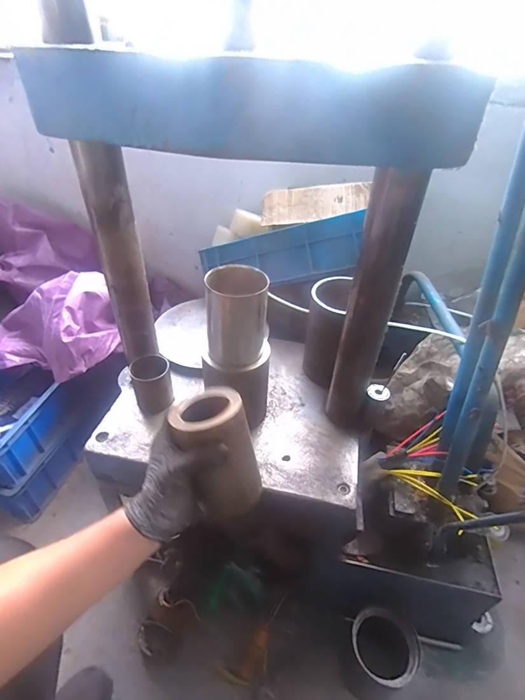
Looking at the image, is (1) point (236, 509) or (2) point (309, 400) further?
(2) point (309, 400)

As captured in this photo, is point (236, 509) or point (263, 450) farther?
point (263, 450)

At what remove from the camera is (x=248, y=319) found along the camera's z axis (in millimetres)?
560

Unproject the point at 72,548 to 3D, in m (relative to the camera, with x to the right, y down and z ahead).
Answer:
(-0.199, 0.208, 0.395)

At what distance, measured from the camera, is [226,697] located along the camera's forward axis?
0.729 m

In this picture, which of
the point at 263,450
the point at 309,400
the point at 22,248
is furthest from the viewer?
the point at 22,248

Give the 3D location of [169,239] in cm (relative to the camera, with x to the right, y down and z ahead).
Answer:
(-29.4, -35.0, 119.1)

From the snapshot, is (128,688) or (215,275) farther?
(128,688)

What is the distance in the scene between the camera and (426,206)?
0.995 meters

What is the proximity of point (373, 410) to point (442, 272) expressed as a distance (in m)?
0.586

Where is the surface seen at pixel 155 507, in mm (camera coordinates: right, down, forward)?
(-117, 172, 412)

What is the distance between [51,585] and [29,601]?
21 millimetres

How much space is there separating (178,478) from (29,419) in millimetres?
671

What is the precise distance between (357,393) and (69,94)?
1.820ft

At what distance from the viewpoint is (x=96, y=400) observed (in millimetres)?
1063

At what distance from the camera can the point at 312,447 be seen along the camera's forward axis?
2.152ft

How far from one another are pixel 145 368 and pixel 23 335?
1.834 feet

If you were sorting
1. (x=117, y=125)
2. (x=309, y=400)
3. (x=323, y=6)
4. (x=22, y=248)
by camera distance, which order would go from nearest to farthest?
1. (x=117, y=125)
2. (x=323, y=6)
3. (x=309, y=400)
4. (x=22, y=248)

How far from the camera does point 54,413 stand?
3.186 feet

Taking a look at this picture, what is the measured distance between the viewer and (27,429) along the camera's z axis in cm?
89.6

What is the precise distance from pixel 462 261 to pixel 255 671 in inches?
41.93

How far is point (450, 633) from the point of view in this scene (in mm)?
747

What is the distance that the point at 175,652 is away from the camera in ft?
2.551
